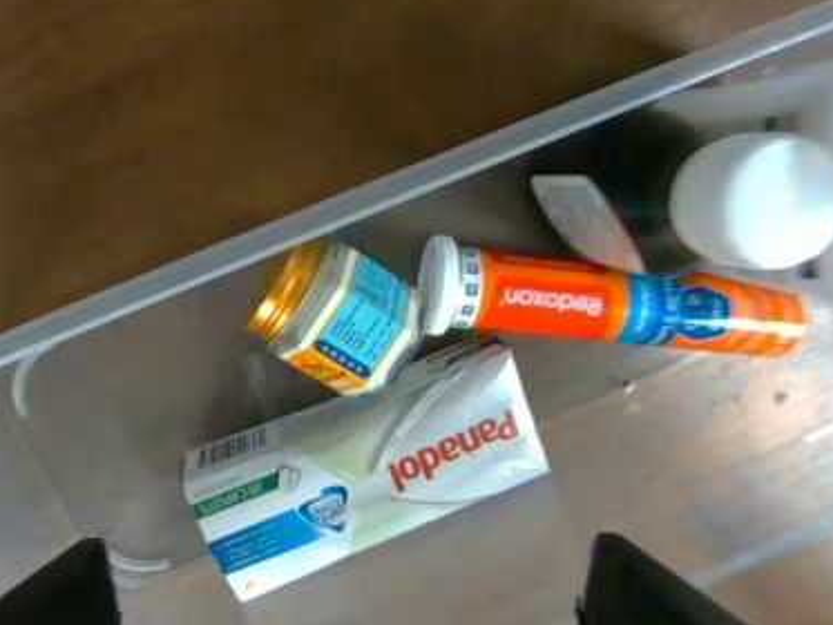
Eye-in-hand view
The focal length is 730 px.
Query: Range to the white cap near x=760, y=184, in millimetres? Don't use digits.
Result: One hundred fifty-five millimetres
Query: Give your best guess for how wide the small gold-lidded jar near x=338, y=306 is. I need it in millimetres. Don't use digits.
Result: Fifty-five millimetres
Query: I want to know how far the small gold-lidded jar near x=338, y=306 is from the camera. I need it in millimetres. Don't use digits.
Result: Two hundred twenty-nine millimetres
